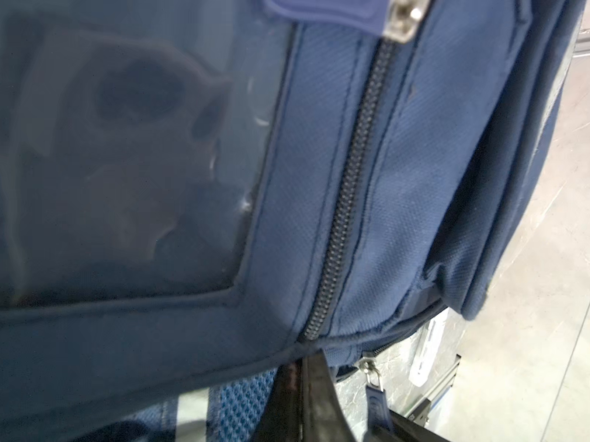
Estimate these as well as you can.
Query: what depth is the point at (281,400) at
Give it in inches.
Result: 2.8
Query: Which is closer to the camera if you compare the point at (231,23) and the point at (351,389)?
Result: point at (231,23)
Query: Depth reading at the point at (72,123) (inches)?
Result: 2.0
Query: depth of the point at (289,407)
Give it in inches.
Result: 2.7
